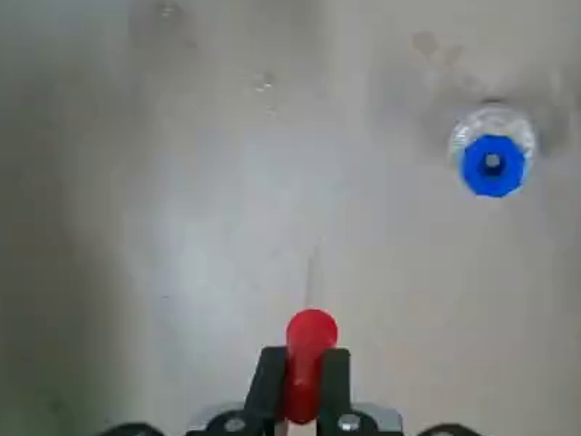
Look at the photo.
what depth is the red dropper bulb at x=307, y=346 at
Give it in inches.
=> 6.1
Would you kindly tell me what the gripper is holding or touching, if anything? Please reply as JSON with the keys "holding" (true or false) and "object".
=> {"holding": true, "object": "red rounded bulb"}
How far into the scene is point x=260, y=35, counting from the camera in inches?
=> 17.2
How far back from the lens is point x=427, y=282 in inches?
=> 17.6
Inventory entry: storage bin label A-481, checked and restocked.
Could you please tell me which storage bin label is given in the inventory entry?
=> The storage bin label is A-481.
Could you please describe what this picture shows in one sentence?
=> A dark gripper holds a red rounded bulb over a plain greyish-beige surface, with a clear round item topped by a blue ring with a central hole towards the upper right.
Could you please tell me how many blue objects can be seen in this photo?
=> Just one
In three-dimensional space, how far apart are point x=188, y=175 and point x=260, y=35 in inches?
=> 5.4
